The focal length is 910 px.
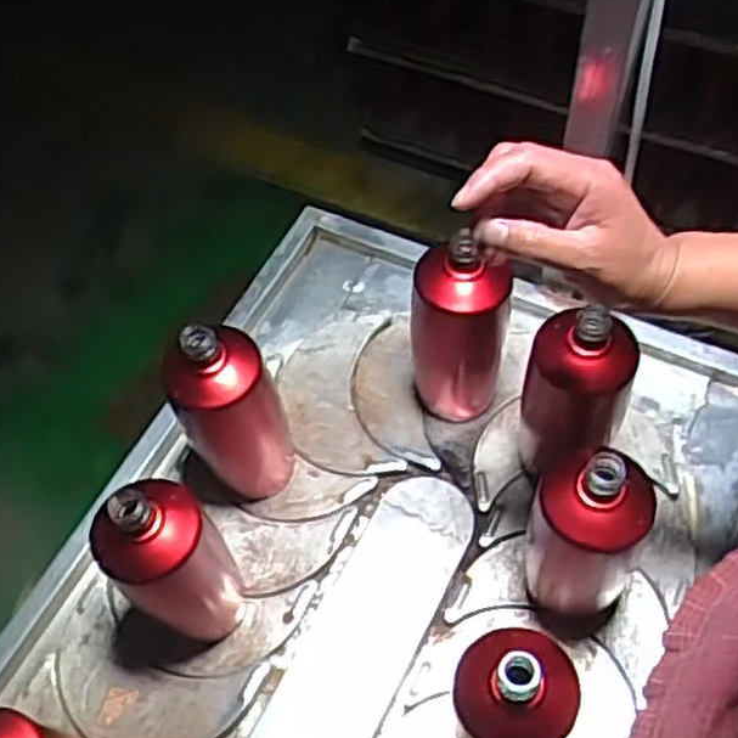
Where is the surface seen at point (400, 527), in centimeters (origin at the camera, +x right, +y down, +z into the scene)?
(2.8, 13.9, 79.1)

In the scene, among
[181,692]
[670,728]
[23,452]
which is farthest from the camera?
[23,452]

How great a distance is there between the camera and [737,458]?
81.2cm

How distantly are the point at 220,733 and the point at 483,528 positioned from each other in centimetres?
28.2

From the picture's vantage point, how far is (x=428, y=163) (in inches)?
82.08

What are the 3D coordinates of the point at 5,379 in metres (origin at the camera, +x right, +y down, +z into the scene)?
(-0.689, 0.021, 1.733)

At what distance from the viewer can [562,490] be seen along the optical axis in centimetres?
62.2

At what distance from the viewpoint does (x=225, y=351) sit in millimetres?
699

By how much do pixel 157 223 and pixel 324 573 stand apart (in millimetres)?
1266

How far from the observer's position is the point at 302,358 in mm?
920

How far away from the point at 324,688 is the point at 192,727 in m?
0.110

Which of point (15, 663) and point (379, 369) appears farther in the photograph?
point (379, 369)

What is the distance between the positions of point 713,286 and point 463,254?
239 millimetres

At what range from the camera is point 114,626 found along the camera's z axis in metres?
0.768

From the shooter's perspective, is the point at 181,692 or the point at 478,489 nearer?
the point at 181,692

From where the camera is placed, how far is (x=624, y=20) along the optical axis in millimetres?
676

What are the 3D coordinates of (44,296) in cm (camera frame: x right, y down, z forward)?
(-68.0, -15.2, 192.4)

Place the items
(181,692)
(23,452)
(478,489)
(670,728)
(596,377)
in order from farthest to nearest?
(23,452) > (478,489) > (181,692) > (596,377) > (670,728)

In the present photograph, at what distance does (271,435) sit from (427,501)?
0.152 meters

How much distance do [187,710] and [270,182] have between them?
4.865 ft

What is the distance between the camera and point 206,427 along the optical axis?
78.3cm

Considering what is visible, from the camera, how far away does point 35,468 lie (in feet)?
5.847

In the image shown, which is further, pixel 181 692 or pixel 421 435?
pixel 421 435
